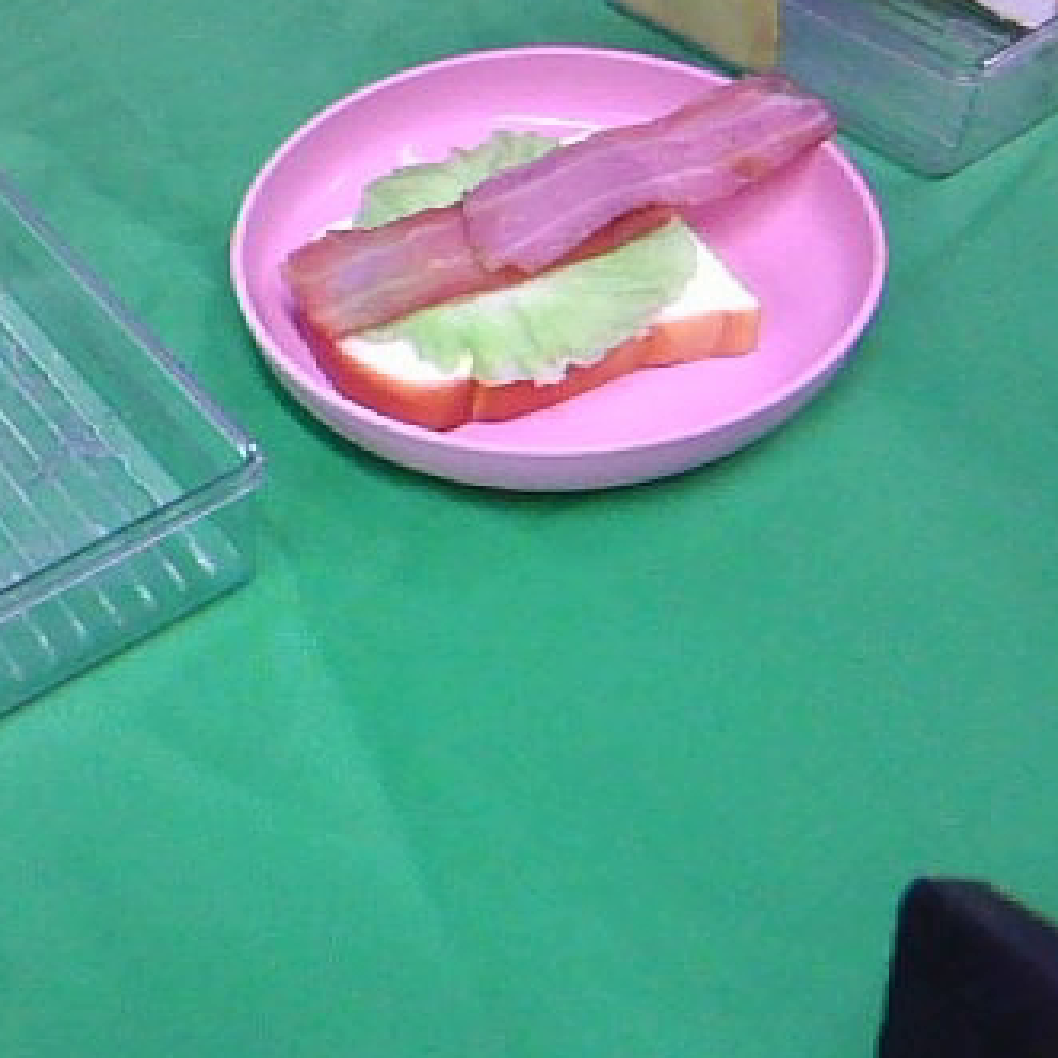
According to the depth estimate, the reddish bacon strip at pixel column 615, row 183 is 0.523 m from the camera.
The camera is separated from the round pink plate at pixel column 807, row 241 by 0.532 m.
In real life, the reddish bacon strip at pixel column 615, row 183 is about 0.191 m long.
